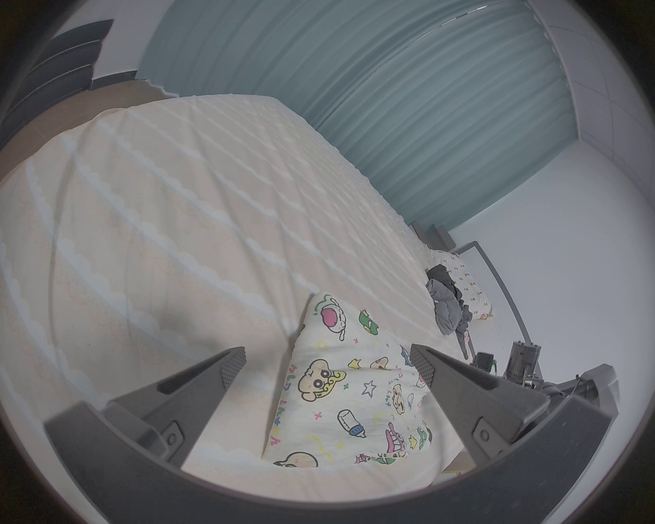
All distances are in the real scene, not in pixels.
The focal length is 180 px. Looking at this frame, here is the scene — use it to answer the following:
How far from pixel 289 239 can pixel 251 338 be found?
168 mm

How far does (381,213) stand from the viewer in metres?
0.841

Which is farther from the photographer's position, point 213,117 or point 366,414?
point 213,117

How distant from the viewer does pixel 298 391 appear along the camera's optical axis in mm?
138

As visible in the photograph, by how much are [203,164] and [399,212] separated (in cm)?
168.4

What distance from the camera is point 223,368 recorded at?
0.072 metres

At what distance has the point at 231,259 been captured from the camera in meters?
0.195

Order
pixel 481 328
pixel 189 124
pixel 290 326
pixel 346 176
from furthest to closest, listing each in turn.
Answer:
pixel 481 328
pixel 346 176
pixel 189 124
pixel 290 326

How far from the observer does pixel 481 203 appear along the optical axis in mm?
1434

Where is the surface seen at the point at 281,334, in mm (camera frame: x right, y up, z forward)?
(-52, -84, 194)

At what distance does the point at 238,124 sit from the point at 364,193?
628mm

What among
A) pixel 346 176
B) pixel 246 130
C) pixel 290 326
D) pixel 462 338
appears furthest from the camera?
pixel 462 338

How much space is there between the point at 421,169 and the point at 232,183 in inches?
60.15

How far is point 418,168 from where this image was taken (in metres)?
1.257

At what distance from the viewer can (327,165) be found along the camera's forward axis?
660 mm

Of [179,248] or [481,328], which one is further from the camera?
[481,328]

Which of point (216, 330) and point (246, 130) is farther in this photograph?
point (246, 130)

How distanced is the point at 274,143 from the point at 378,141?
1.049m

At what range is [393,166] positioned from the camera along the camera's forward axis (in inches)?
49.97

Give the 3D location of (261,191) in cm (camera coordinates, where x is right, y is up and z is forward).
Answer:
(-11.8, 13.0, 29.8)

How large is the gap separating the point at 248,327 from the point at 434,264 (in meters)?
1.444

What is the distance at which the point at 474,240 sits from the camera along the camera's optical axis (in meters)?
1.438

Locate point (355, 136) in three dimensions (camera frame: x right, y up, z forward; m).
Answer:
(0.210, 0.919, 1.115)
